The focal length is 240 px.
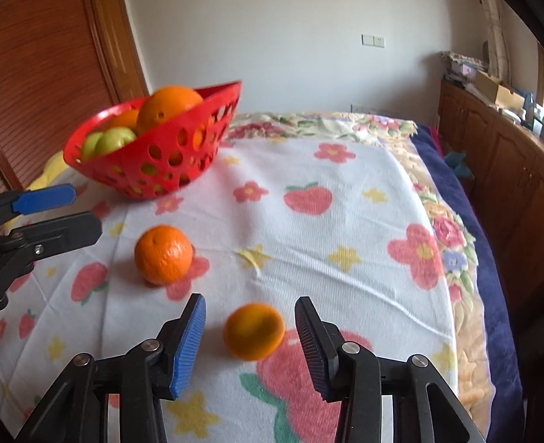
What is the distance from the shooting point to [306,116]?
1.108 metres

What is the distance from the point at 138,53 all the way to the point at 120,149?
2.301 m

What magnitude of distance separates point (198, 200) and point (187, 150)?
58 millimetres

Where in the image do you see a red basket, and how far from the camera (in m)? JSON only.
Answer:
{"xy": [194, 127], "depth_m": 0.195}

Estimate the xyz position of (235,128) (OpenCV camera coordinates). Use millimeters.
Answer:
(-168, -451, 1098)

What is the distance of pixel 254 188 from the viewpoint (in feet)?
0.835

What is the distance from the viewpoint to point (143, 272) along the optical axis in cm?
15.4

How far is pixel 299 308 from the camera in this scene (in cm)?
10.8

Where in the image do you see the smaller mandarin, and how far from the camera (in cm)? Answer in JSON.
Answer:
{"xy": [253, 331], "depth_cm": 11.7}

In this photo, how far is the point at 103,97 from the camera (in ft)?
2.866

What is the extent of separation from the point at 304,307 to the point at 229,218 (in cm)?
13.9

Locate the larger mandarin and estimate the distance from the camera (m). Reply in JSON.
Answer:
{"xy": [163, 254], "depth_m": 0.153}

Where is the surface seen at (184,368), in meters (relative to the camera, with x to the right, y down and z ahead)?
(-0.030, 0.052, 0.070)

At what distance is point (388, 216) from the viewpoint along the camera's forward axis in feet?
0.691

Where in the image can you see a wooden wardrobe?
(41,76)

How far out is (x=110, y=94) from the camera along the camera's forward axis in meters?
0.909

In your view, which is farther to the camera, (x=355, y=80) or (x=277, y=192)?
(x=355, y=80)

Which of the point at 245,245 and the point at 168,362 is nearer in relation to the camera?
the point at 168,362

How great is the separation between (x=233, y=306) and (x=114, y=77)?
1349 millimetres

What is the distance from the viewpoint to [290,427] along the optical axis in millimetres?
97

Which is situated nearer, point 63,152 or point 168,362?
point 168,362
